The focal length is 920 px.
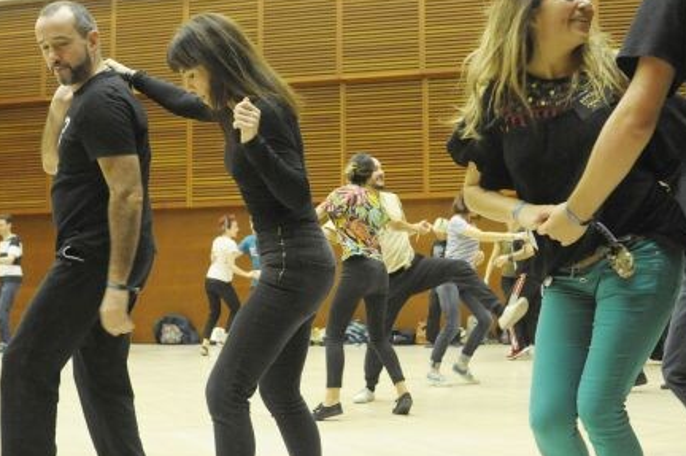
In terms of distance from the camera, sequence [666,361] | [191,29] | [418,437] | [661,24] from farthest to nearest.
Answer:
1. [418,437]
2. [666,361]
3. [191,29]
4. [661,24]

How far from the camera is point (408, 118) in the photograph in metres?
13.2

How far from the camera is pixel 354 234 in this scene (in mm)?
5409

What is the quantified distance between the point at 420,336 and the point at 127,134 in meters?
9.66

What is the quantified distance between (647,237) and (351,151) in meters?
11.3

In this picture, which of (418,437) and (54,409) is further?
(418,437)

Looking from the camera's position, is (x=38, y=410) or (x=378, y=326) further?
(x=378, y=326)

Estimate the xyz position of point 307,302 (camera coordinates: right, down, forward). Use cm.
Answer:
(-10, 22, 273)

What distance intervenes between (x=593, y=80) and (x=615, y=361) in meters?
0.70

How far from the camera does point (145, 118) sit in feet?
10.8

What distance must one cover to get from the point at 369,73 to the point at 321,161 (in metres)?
1.44

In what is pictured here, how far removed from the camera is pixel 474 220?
1139cm

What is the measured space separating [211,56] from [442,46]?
35.3 ft

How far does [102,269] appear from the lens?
10.2 feet

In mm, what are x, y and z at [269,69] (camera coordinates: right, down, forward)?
(-222, -494, 2922)

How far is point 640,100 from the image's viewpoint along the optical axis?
1.75 meters

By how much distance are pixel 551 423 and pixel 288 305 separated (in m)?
0.86

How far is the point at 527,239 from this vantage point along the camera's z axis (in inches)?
110

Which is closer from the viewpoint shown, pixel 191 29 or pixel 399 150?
pixel 191 29

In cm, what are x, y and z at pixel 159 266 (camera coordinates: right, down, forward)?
(-267, 57, 1421)

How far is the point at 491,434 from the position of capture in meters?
4.66

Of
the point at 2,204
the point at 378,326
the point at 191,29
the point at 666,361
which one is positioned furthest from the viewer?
the point at 2,204

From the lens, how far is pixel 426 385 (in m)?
7.20
